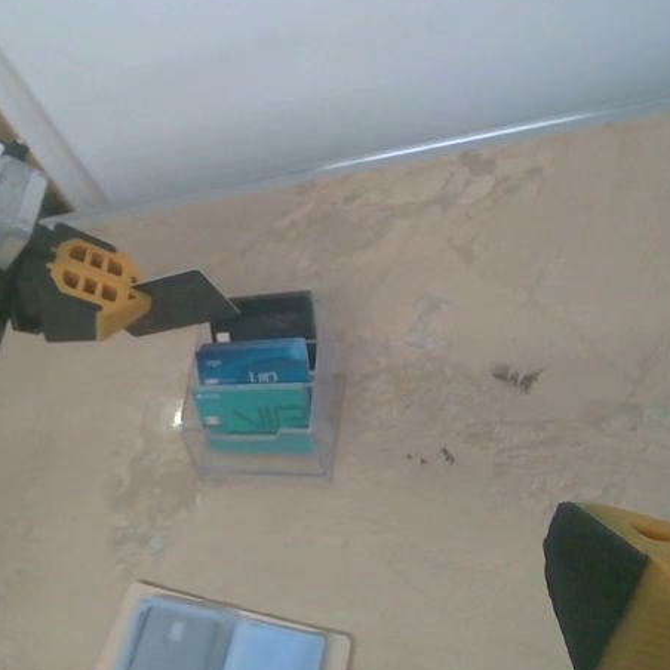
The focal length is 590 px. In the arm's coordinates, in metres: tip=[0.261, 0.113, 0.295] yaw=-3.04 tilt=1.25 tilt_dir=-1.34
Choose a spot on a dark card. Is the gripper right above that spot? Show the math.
Dark card: pixel (181, 298)
Going straight down, the gripper lands: below the image
Error right in the image ≈ -0.104 m
Error up in the image ≈ 0.218 m
Image right, in the arm's axes = (cos(yaw), sin(yaw)) = (cos(-3.04), sin(-3.04)) = (-0.995, -0.101)
Image up, in the arm's axes = (-sin(yaw), cos(yaw)) = (0.101, -0.995)
Move = error right × image right + error up × image up = -0.104 × (-0.995, -0.101) + 0.218 × (0.101, -0.995) = (0.125, -0.206) m
Target = tip + move = (0.261, 0.113) + (0.125, -0.206) = (0.386, -0.093) m
Distance to move = √(0.125² + (-0.206)²) = 0.241 m
Lined up (within 0.02 m)? 0.241 ≥ 0.02, so no
